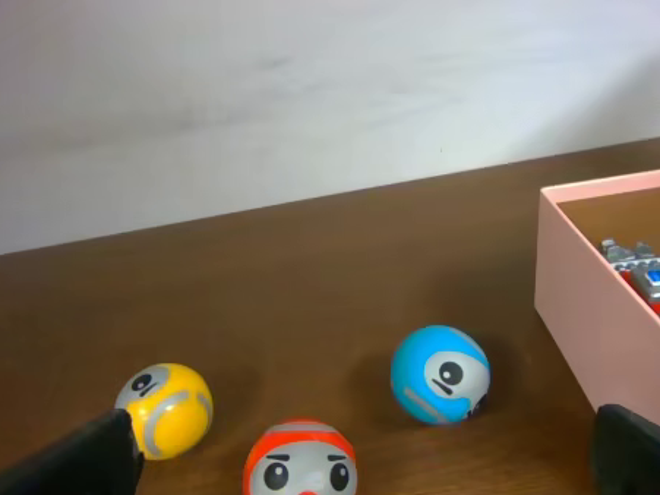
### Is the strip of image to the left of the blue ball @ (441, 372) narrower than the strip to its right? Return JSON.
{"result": "no"}

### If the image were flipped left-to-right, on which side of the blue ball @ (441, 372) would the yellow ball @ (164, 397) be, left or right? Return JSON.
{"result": "right"}

